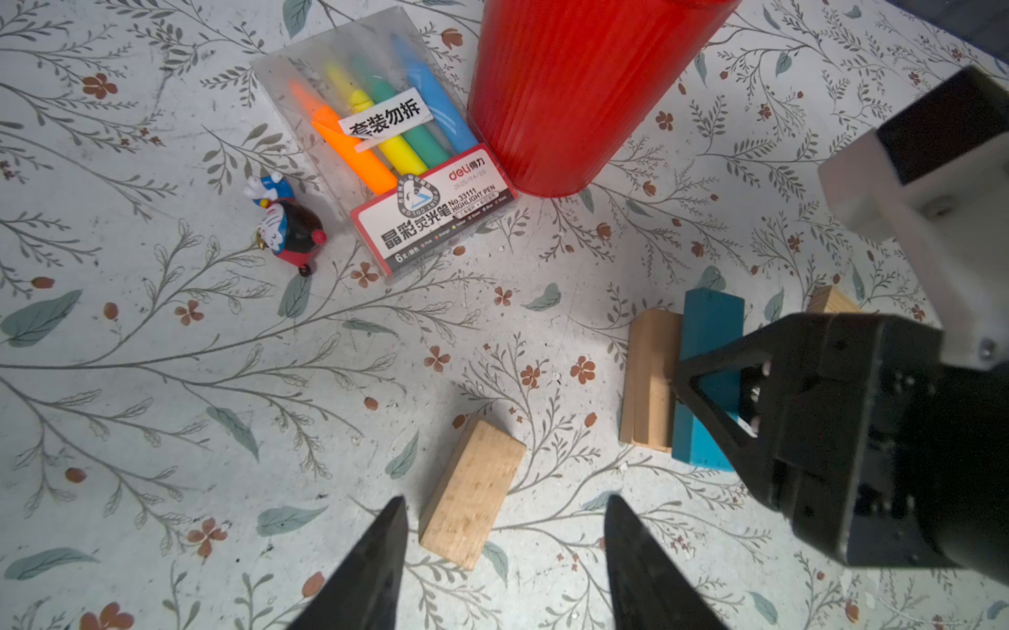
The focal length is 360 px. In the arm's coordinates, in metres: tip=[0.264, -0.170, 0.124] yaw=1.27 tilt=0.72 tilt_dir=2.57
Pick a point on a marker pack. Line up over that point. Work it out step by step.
Marker pack: at (393, 147)
Spot straight below the gripper: (460, 465)
Offset right in the picture ≈ -0.043 m
Offset up in the picture ≈ 0.165 m
Picture right, in the arm's axes = (cos(yaw), sin(yaw)) = (cos(1.27), sin(1.27)) = (0.296, 0.955)
Picture up, in the arm's axes = (-sin(yaw), cos(yaw)) = (-0.955, 0.296)
Move = offset right × picture right + offset up × picture up = -0.043 × (0.296, 0.955) + 0.165 × (-0.955, 0.296) = (-0.170, 0.008) m
Goal = tip + move = (0.264, -0.170) + (-0.170, 0.008) = (0.094, -0.162) m
Length of the move = √((-0.170)² + 0.008²) = 0.170 m
Already lined up (within 0.02 m)? 0.170 ≥ 0.02, so no
